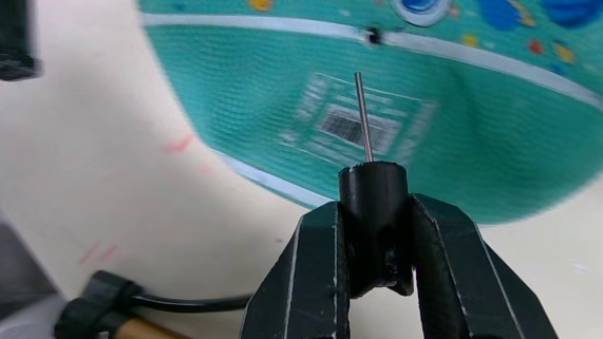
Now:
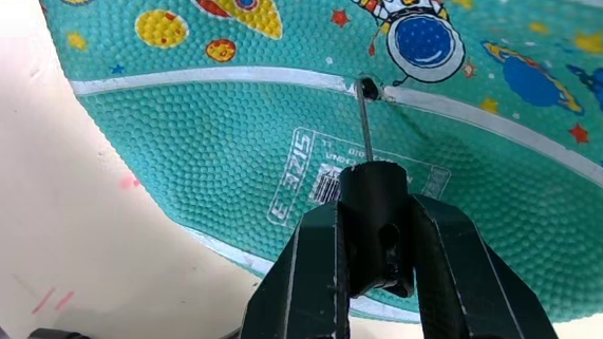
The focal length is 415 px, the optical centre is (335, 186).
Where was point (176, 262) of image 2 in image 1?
[202, 215]
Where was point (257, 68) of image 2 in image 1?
[288, 19]
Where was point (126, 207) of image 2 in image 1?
[160, 166]
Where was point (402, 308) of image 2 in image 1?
hidden
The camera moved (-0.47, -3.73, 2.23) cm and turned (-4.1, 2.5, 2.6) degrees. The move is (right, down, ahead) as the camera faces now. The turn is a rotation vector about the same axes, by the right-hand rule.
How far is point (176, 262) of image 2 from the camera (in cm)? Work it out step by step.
Match in image 1: (202, 215)
Lens distortion: small
Without the rotation = (202, 215) rotated by (4.1, -2.5, -2.6) degrees = (183, 192)
Disparity in y = 192 - 262 = -70 px
Pixels from centre = 192 - 186 = 6 px
Depth = (focal length * move down - pixels from centre * move ahead) / disparity = (415 * (-3.73) - 6 * 2.23) / (-70) = (-1547.95 - 13.38) / (-70) = -1561.33 / (-70) = 22.3 cm
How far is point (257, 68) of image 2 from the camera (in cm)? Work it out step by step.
Match in image 1: (288, 19)
Lens distortion: small
Without the rotation = (288, 19) rotated by (4.1, -2.5, -2.6) degrees = (259, -15)
Disparity in y = -15 - 68 = -83 px
Pixels from centre = -15 - 186 = -201 px
Depth = (focal length * move down - pixels from centre * move ahead) / disparity = (415 * (-3.73) - (-201) * 2.23) / (-83) = (-1547.95 - (-448.23)) / (-83) = -1099.72 / (-83) = 13.2 cm
